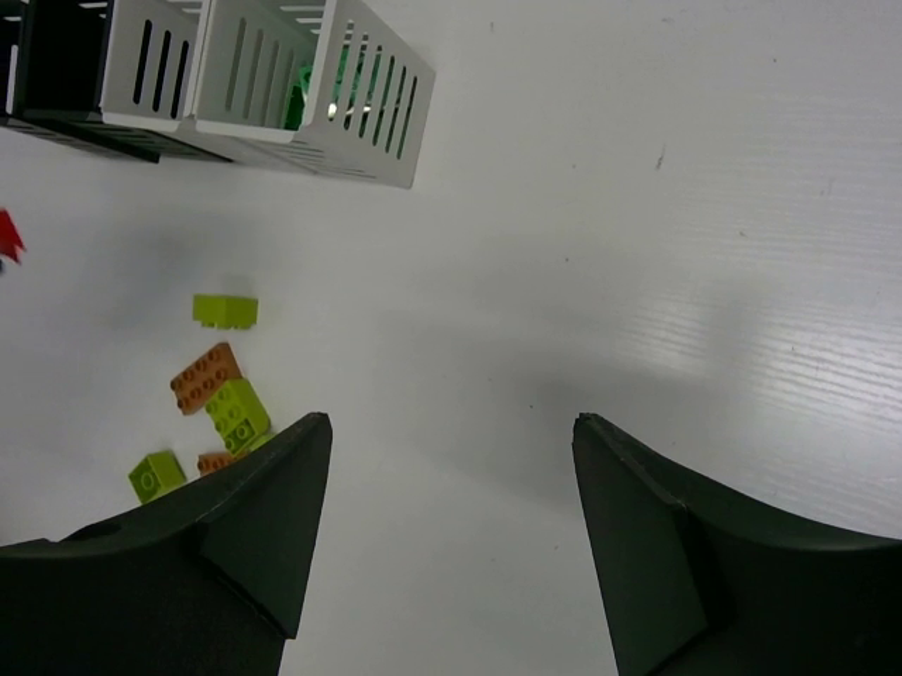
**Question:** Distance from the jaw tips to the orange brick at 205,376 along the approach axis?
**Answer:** 179 millimetres

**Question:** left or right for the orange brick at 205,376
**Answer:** left

